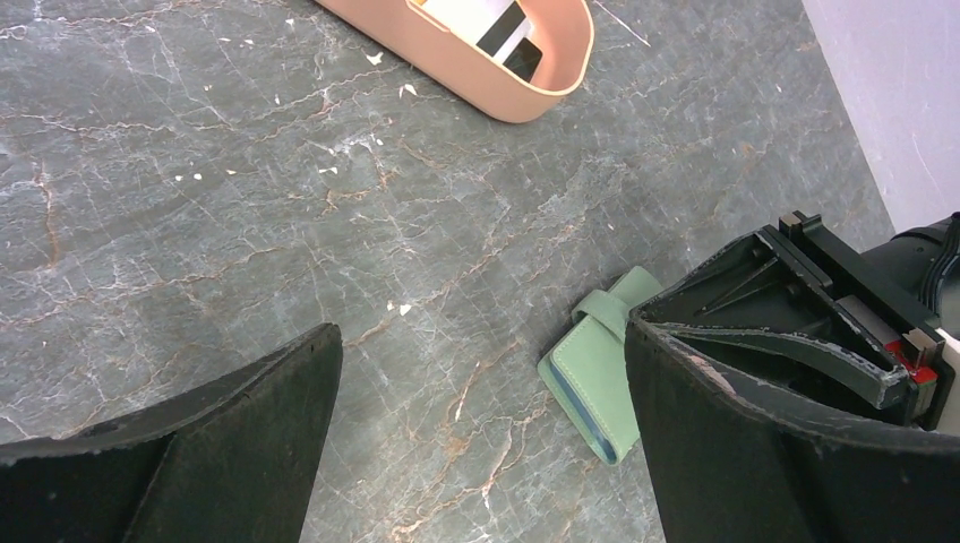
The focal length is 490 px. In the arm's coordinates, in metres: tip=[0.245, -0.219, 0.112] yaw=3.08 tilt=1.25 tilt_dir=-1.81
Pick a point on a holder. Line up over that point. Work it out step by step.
Holder: pixel (514, 101)
Where the gripper would land: (379, 372)
Offset right in the picture ≈ 0.058 m
Offset up in the picture ≈ 0.153 m
Picture right, in the arm's axes = (cos(yaw), sin(yaw)) = (cos(3.08), sin(3.08)) = (-0.998, 0.062)
Picture up, in the arm's axes = (-sin(yaw), cos(yaw)) = (-0.062, -0.998)
Move = offset right × picture right + offset up × picture up = 0.058 × (-0.998, 0.062) + 0.153 × (-0.062, -0.998) = (-0.067, -0.149) m
New position = tip + move = (0.245, -0.219) + (-0.067, -0.149) = (0.178, -0.368) m
Distance to move = √((-0.067)² + (-0.149)²) = 0.163 m
Lined up to begin with (within 0.02 m)? 0.163 ≥ 0.02, so no
